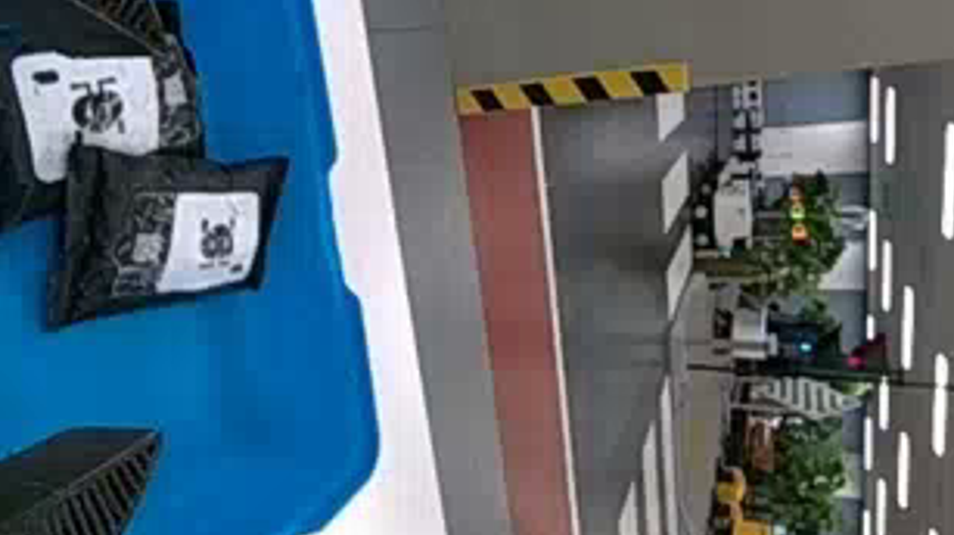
Q1. Quick one: depth of the black packet at 172,213?
A) 6.3 inches
B) 13.5 inches
C) 1.3 inches
D) 2.9 inches
A1. B

Q2. I'd like to know the width of the black packet at 172,213.
A) 1.1 inches
B) 5.1 inches
C) 3.1 inches
D) 1.8 inches
A2. C

